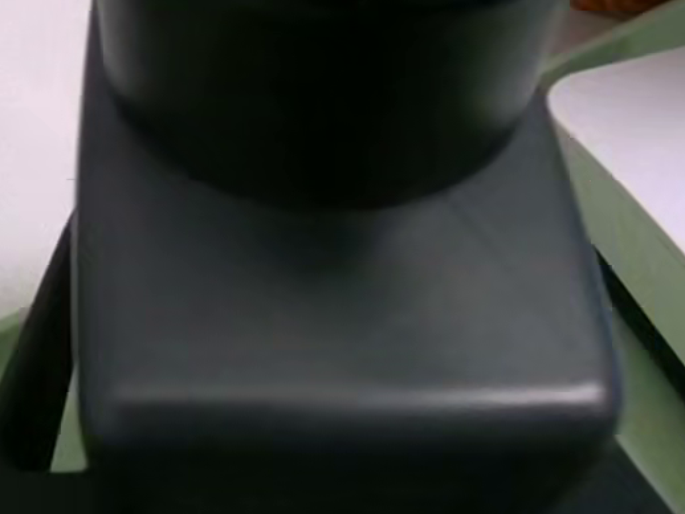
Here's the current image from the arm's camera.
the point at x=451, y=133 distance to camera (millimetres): 61
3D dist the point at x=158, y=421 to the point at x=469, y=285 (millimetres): 24
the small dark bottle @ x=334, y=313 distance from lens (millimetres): 59
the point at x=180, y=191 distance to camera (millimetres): 62
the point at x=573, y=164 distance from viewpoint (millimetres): 178
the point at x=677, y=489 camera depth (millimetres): 163
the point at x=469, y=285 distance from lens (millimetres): 63
